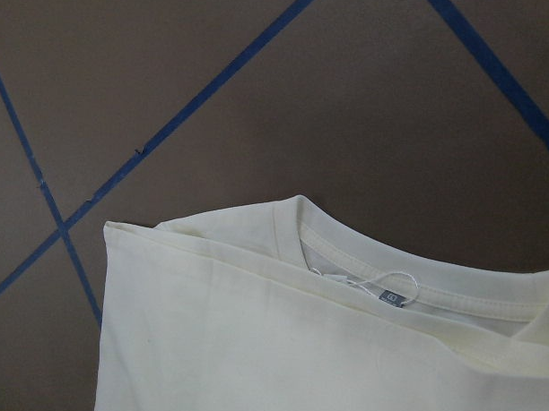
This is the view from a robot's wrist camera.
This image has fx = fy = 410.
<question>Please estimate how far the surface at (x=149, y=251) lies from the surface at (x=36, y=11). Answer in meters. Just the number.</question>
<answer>0.309</answer>
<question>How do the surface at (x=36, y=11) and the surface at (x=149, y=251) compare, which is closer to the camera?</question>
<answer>surface at (x=149, y=251)</answer>
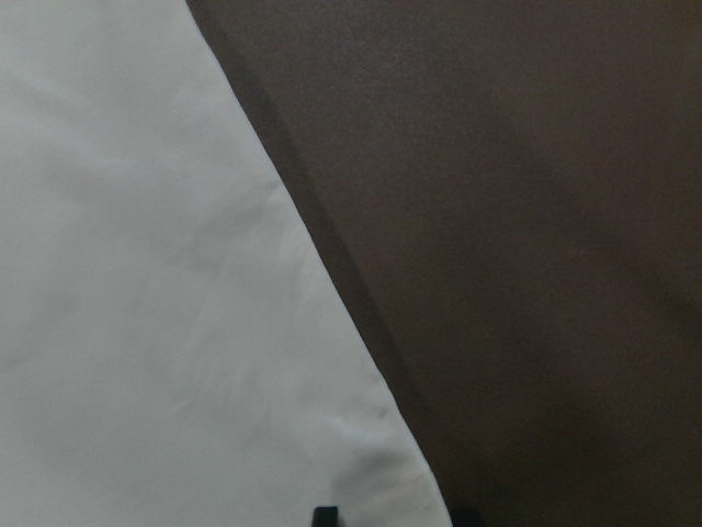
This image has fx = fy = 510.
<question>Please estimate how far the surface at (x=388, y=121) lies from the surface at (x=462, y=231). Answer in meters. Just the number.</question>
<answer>0.048</answer>
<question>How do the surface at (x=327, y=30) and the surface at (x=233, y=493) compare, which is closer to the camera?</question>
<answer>surface at (x=233, y=493)</answer>
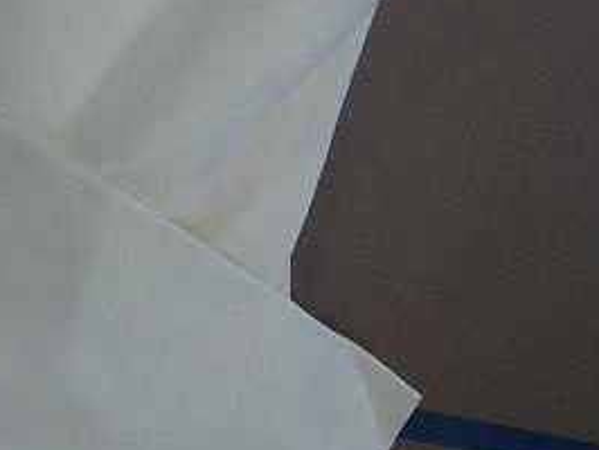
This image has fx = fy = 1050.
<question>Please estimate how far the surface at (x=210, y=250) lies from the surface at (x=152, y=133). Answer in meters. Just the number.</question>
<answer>0.036</answer>
